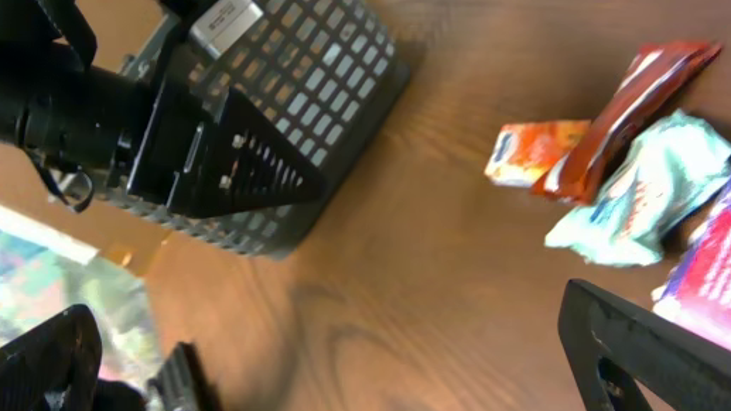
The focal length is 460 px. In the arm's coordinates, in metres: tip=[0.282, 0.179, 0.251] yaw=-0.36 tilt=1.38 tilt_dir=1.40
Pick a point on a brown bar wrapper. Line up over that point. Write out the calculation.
Brown bar wrapper: pixel (669, 62)
Going straight down, the gripper lands: below the picture
Gap right in the picture ≈ 0.135 m
Gap up in the picture ≈ 0.248 m
Picture right, in the arm's axes = (cos(yaw), sin(yaw)) = (cos(-0.36), sin(-0.36)) = (0.936, -0.352)
Picture up, in the arm's axes = (-sin(yaw), cos(yaw)) = (0.352, 0.936)
Move = gap right · picture right + gap up · picture up = 0.135 · (0.936, -0.352) + 0.248 · (0.352, 0.936) = (0.214, 0.185) m
New position = tip + move = (0.282, 0.179) + (0.214, 0.185) = (0.496, 0.364) m
Distance to move = √(0.214² + 0.185²) = 0.283 m
Lined up before moving (within 0.02 m)? 0.283 ≥ 0.02, so no
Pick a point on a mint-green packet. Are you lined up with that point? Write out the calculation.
Mint-green packet: pixel (673, 174)
Going straight down, the gripper lands: below the picture
Gap right in the picture ≈ 0.090 m
Gap up in the picture ≈ 0.158 m
Picture right, in the arm's axes = (cos(yaw), sin(yaw)) = (cos(-0.36), sin(-0.36)) = (0.936, -0.352)
Picture up, in the arm's axes = (-sin(yaw), cos(yaw)) = (0.352, 0.936)
Move = gap right · picture right + gap up · picture up = 0.090 · (0.936, -0.352) + 0.158 · (0.352, 0.936) = (0.140, 0.116) m
New position = tip + move = (0.282, 0.179) + (0.140, 0.116) = (0.422, 0.295) m
Distance to move = √(0.140² + 0.116²) = 0.182 m
Lined up (within 0.02 m)? 0.182 ≥ 0.02, so no
